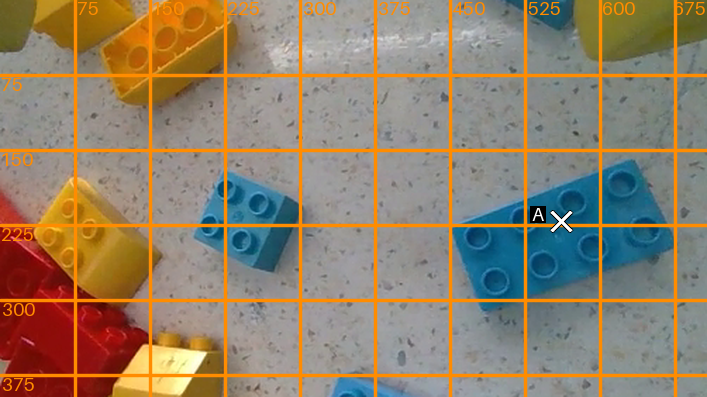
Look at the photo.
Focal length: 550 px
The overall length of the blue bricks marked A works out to 6 centimetres.
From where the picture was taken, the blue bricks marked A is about 18 centimetres away.
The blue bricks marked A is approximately 3 centimetres in width.
